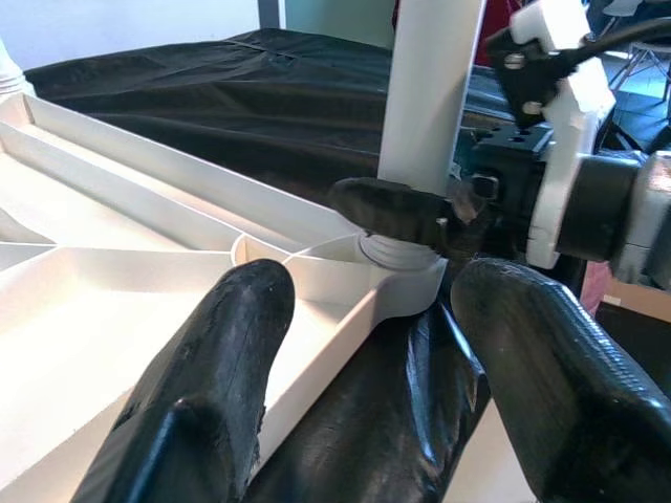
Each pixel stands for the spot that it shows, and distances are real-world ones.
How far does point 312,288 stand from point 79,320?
0.121 m

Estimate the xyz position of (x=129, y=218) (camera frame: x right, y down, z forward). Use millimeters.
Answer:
(-147, -24, 296)

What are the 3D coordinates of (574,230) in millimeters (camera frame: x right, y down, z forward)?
(97, -9, 177)

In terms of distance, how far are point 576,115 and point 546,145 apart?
0.022 metres

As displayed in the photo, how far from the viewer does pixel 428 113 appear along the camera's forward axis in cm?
19.4

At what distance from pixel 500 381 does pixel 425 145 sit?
0.143m

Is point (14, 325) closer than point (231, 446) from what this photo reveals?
No

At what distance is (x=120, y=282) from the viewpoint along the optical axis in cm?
23.4

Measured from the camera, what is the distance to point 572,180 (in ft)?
0.565

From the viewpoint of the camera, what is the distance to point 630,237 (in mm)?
166

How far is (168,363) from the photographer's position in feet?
0.205

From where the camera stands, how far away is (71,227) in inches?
11.10

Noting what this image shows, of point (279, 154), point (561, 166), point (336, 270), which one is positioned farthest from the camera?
point (279, 154)

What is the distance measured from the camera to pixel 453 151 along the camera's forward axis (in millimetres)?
210

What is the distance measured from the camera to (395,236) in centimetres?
20.8

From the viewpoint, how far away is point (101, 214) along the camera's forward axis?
0.980 feet

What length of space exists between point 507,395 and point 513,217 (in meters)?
0.130

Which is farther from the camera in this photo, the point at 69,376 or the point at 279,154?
the point at 279,154

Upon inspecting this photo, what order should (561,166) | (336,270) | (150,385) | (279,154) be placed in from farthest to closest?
(279,154) → (336,270) → (561,166) → (150,385)

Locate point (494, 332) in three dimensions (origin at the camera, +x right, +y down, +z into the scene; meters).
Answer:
(0.030, 0.016, 0.083)

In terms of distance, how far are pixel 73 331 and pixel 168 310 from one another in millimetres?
45

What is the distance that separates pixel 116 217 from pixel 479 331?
282 mm

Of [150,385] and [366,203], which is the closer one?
[150,385]
